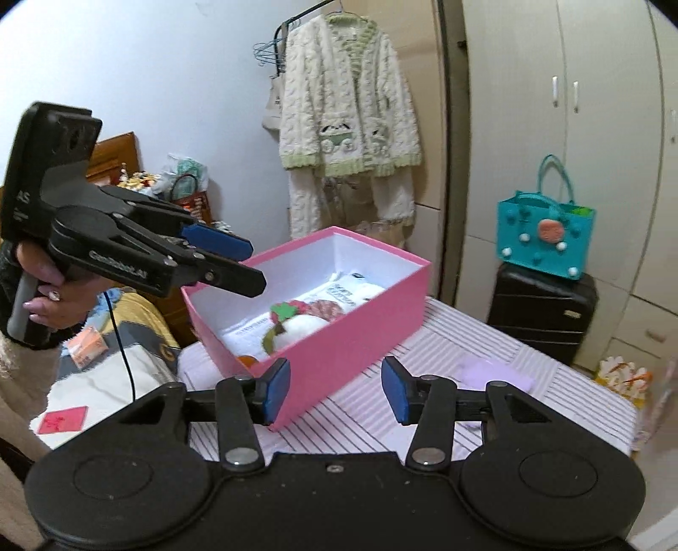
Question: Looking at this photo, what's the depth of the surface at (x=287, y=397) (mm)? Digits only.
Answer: 322

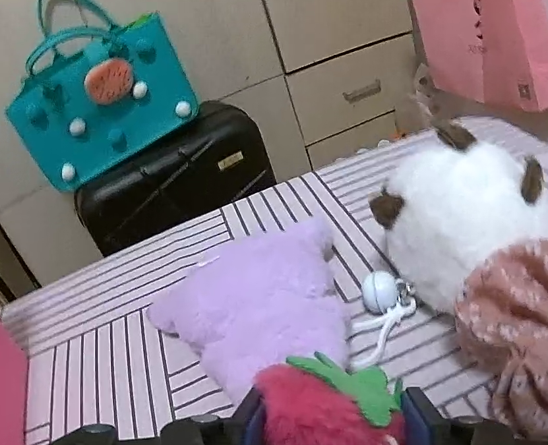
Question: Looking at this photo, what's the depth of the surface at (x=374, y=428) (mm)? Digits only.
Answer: 131

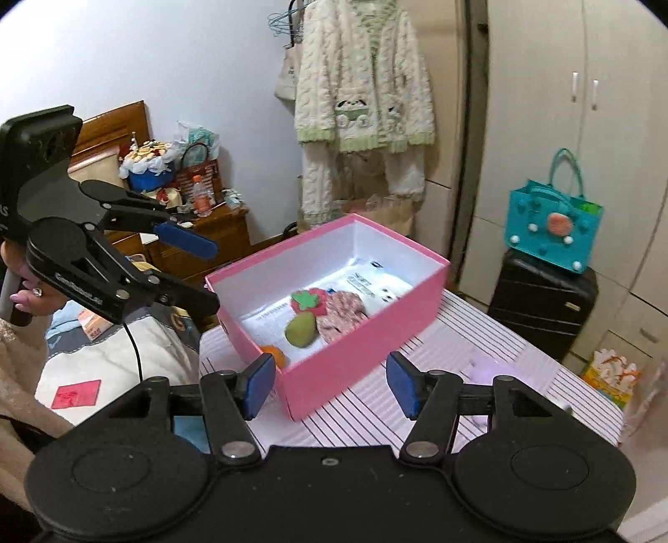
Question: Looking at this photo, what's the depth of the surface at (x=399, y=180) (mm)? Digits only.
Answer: 1320

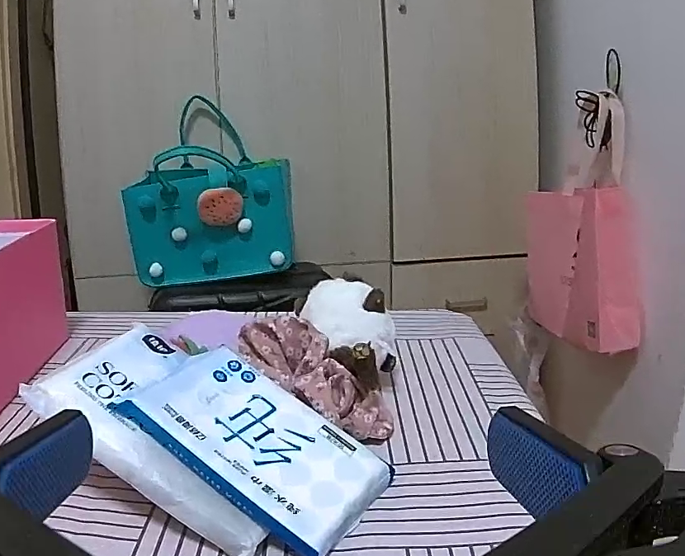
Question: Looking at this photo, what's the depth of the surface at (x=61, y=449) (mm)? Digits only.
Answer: 109

